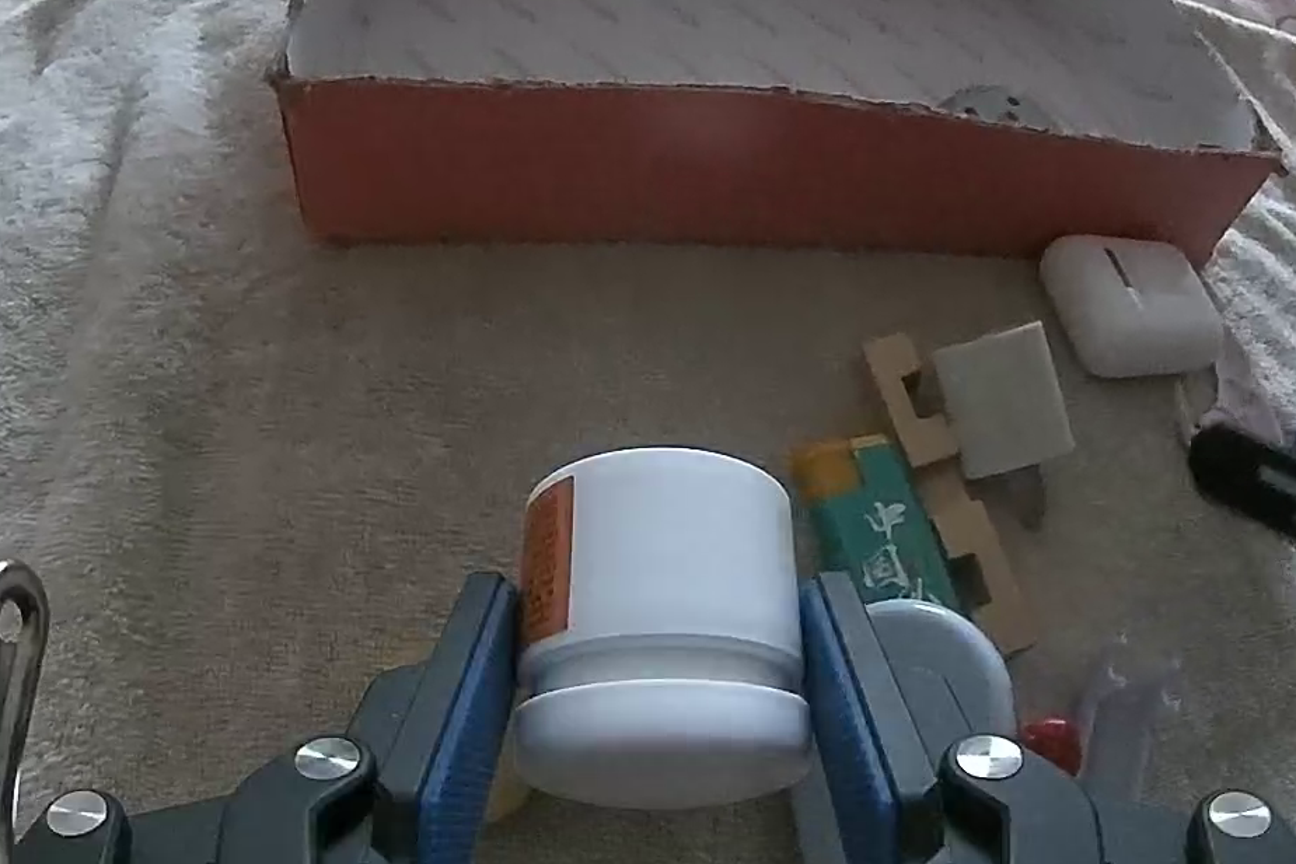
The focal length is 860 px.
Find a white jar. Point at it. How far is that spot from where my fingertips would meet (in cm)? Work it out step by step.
Where the fingertips would meet: at (663, 597), depth ~ 13.1 cm
White jar: at (660, 661), depth ~ 10.1 cm
Forward = object depth - fingertip depth = 10.1 - 13.1 = -3.0 cm
Right of the fingertips ~ 0.0 cm
Down from the fingertips ~ 0.0 cm
Distance = sqrt(forward**2 + right**2 + down**2) = sqrt((-3.0)**2 + 0.0**2 + 0.0**2) = 3.0 cm
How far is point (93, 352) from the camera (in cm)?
15.9
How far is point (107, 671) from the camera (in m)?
0.13
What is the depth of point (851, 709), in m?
0.09
